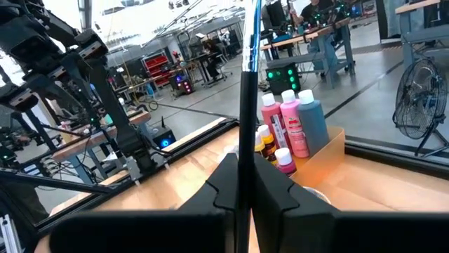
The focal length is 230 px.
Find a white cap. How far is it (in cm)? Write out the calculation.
Location: (283, 154)
Edge pixels: (280, 148), (286, 164)
Span in the image = sqrt((286 - 280)^2 + (164 - 148)^2) = 17 px
Physical span ≈ 3.0 cm
Distance = focal length * physical span / span in the image = 230 * 3.0 / 17 = 40.6 cm
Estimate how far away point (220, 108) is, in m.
4.330
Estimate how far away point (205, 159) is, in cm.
73.2
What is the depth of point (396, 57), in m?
3.524
